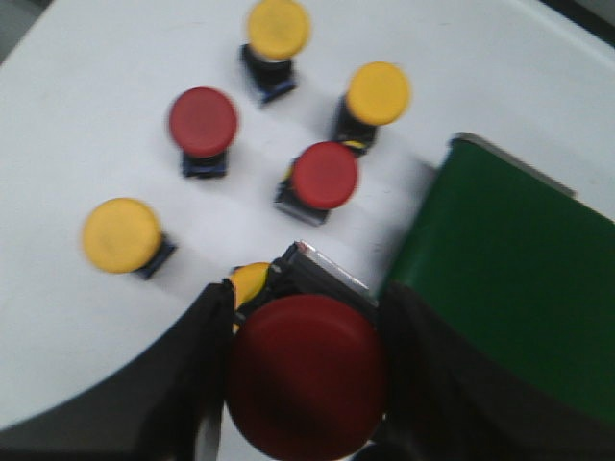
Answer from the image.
Is the spot at pixel [541, 87] nearer to the camera than the spot at pixel [277, 243], or the other way round? Answer in a sentence.
Comparing how far the spot at pixel [277, 243] and the spot at pixel [541, 87] are from the camera, the nearer is the spot at pixel [277, 243].
camera to the spot at pixel [389, 437] distance pls
Answer in a sentence.
Measured from the camera, the spot at pixel [389, 437] is 11.2 centimetres away.
What's the depth to the spot at pixel [152, 16]? Answer in a sentence.
The camera is separated from the spot at pixel [152, 16] by 33.7 centimetres.
So how far away from us is the spot at pixel [269, 140] in this picture? Answer in a sentence.
The spot at pixel [269, 140] sits 33.7 centimetres from the camera.
Give me the range from the camera to the spot at pixel [379, 188]. Answer in a sentence.
The depth of the spot at pixel [379, 188] is 34.4 centimetres.
